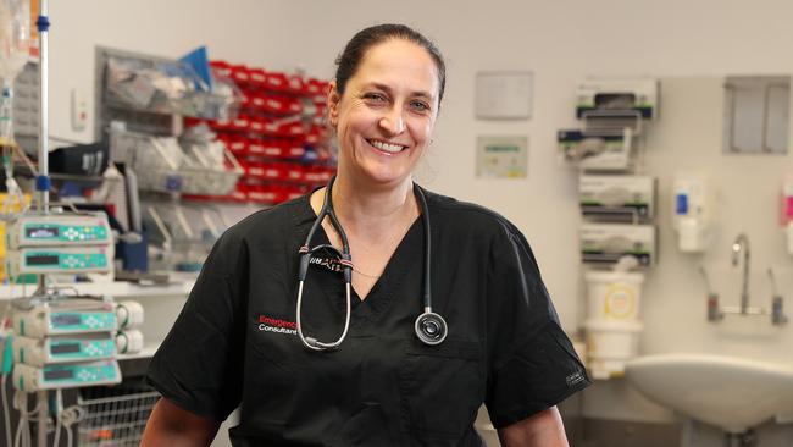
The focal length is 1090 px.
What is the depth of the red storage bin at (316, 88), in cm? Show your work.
Edge pixels: (304, 87), (328, 87)
Real size: about 12.6 cm
Size in the image = 328 - 304 = 24 px
Depth = focal length * real size / size in the image = 1090 * 12.6 / 24 = 572.2 cm
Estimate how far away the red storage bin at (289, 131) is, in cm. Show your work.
Edge pixels: (277, 129), (306, 131)
Real size: about 14.7 cm
Size in the image = sqrt((306 - 277)^2 + (131 - 129)^2) = 29 px
Depth = focal length * real size / size in the image = 1090 * 14.7 / 29 = 552.5 cm
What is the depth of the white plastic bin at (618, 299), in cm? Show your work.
Edge pixels: (586, 296), (641, 296)
Real size: about 26.1 cm
Size in the image = 641 - 586 = 55 px
Depth = focal length * real size / size in the image = 1090 * 26.1 / 55 = 517.3 cm
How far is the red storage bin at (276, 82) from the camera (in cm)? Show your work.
Edge pixels: (265, 82), (287, 82)
Real size: about 10.8 cm
Size in the image = 287 - 265 = 22 px
Depth = focal length * real size / size in the image = 1090 * 10.8 / 22 = 535.1 cm
